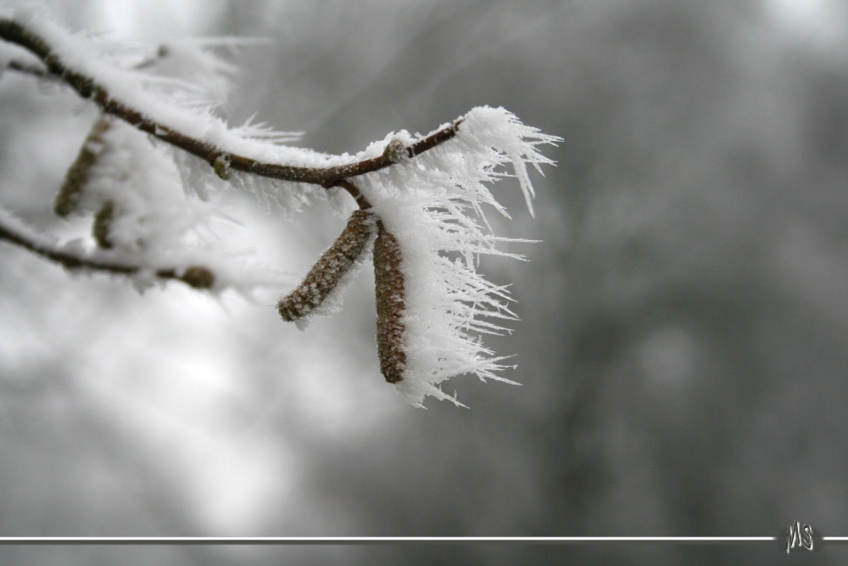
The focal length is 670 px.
Input: what's the real distance the brown catkin at pixel <389, 304> to the surface at <184, 47>
Tell me briefly.
Output: About 7.3 cm, straight-line.
Input: What's the depth of the surface at <184, 47> in this frame? Tell me briefly.
Output: Looks like 13.5 cm.
Input: Can you estimate how far the surface at <219, 232> is from the surface at <61, 253>? Tell me briefly.
Output: roughly 2.5 cm
Input: Compute the depth of the brown catkin at pixel <389, 304> in camera coordinates. Tell me briefly.
Output: Maybe 10.4 cm.
Input: Report the depth value at the surface at <119, 156>. Tell me briefly.
Output: About 10.6 cm.
Input: What is the distance between the camera and the surface at <219, 232>? Tell me briefly.
Output: Its depth is about 11.5 cm.
Input: What is the distance between the camera and the surface at <61, 253>? Tell me briefly.
Output: 9.7 cm or so.
